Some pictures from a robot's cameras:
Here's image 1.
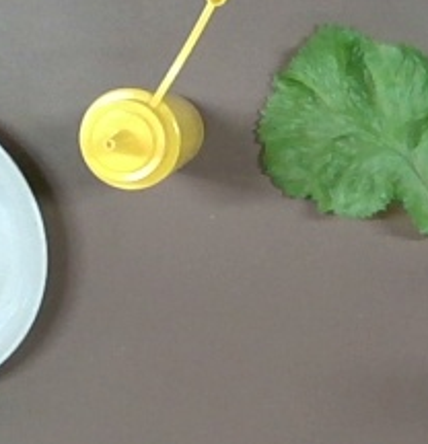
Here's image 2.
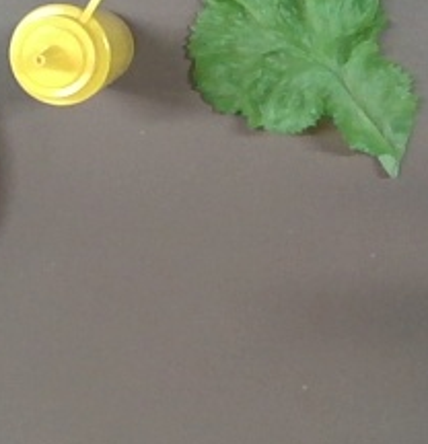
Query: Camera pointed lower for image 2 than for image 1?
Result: Yes
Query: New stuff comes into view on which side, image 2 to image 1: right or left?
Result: Left
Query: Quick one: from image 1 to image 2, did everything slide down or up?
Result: Up
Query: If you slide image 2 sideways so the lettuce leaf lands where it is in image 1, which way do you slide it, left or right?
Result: Right
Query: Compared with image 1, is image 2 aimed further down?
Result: Yes
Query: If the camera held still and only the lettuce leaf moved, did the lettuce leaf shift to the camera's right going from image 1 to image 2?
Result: No
